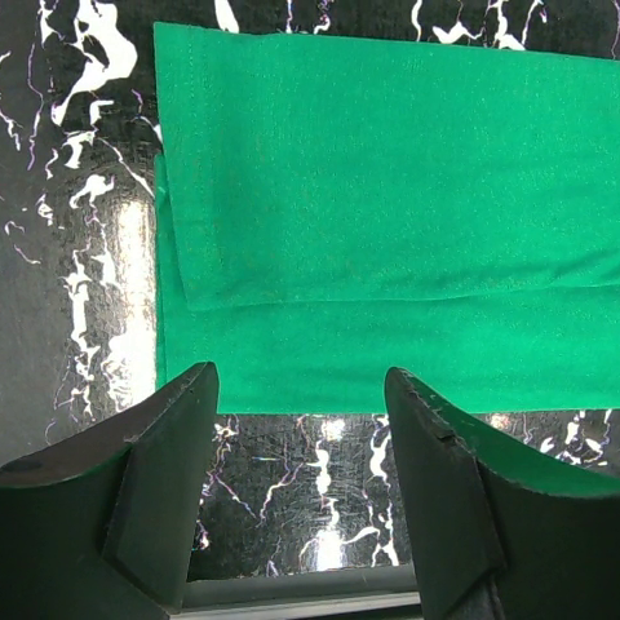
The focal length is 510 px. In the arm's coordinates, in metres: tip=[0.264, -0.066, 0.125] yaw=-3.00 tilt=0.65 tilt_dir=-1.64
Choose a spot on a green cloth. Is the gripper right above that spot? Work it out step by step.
Green cloth: pixel (482, 220)
Spot straight below the gripper: (270, 301)
Error right in the image ≈ 0.110 m
Error up in the image ≈ 0.042 m
Image right, in the arm's axes = (cos(yaw), sin(yaw)) = (cos(-3.00), sin(-3.00)) = (-0.990, -0.141)
Image up, in the arm's axes = (-sin(yaw), cos(yaw)) = (0.141, -0.990)
Move = error right × image right + error up × image up = 0.110 × (-0.990, -0.141) + 0.042 × (0.141, -0.990) = (-0.103, -0.057) m
New position = tip + move = (0.264, -0.066) + (-0.103, -0.057) = (0.161, -0.123) m
Length of the move = √((-0.103)² + (-0.057)²) = 0.118 m
Lined up (within 0.02 m)? 0.118 ≥ 0.02, so no
